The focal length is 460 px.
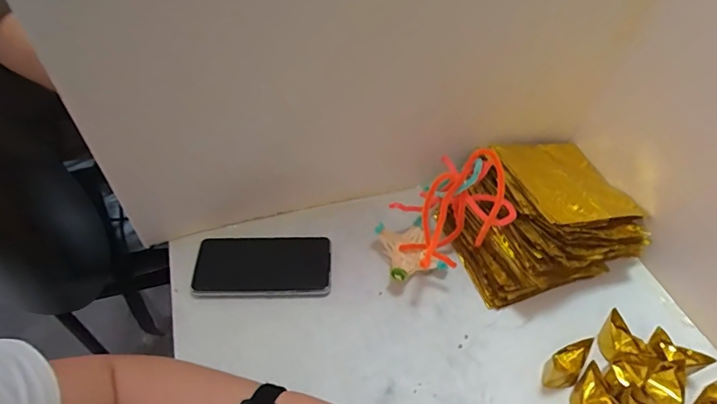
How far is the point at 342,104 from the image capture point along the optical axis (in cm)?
42.0

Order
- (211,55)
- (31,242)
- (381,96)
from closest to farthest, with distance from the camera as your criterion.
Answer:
(211,55), (381,96), (31,242)

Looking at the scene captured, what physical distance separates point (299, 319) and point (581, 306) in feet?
1.05

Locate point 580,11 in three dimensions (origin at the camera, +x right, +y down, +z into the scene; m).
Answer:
(0.220, -0.189, 0.457)

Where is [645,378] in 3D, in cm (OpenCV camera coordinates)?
(28.7, 17.6, 46.2)

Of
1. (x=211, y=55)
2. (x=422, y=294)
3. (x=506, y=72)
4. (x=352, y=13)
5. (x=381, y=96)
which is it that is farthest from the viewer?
(x=422, y=294)

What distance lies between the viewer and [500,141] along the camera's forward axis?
1.962ft

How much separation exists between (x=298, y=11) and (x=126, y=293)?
2.678 feet

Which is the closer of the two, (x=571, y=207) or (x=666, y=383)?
(x=666, y=383)

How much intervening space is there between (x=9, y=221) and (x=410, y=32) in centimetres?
83.8

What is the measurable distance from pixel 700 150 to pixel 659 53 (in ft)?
0.47

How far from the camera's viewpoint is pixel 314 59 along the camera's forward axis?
340mm

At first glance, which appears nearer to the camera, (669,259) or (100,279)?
(669,259)

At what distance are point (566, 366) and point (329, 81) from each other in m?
0.37

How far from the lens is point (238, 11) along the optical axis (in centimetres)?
23.6

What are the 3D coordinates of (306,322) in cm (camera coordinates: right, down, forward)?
(-5.8, 13.6, 52.0)

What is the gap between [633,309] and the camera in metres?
0.53

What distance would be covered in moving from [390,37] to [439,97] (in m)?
0.12

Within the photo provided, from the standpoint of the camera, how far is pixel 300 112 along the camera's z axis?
400 millimetres

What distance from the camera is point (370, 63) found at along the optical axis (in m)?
0.39

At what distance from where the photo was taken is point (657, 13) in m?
0.49

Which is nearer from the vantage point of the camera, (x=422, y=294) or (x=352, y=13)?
(x=352, y=13)

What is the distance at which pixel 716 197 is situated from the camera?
0.58 m
